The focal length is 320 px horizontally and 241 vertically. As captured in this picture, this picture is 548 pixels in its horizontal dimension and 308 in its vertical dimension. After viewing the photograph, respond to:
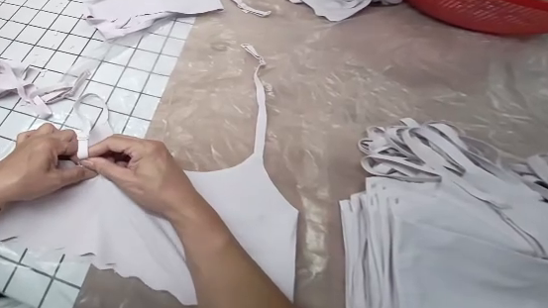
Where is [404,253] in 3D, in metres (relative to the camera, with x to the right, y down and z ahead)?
(0.085, 0.096, 0.382)

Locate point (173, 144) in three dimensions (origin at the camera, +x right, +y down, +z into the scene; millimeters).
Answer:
(-106, -5, 401)

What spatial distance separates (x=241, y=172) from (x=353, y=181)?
12.3 cm

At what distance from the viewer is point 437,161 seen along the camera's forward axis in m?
0.447

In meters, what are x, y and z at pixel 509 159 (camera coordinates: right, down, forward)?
(0.231, -0.008, 0.554)

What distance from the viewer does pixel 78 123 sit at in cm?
34.7

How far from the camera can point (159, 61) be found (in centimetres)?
42.7

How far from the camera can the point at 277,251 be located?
39.7 cm

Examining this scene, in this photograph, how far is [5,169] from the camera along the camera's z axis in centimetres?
24.3

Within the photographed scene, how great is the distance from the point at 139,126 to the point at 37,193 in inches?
6.45

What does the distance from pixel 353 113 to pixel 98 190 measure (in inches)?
13.76

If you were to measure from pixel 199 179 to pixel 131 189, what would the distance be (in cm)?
10.0

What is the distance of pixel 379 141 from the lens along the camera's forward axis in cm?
48.9

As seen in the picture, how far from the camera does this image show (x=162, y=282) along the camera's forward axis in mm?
352

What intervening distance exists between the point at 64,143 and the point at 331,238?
0.301m

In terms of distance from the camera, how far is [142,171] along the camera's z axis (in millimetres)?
309

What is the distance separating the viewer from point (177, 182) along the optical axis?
12.79 inches
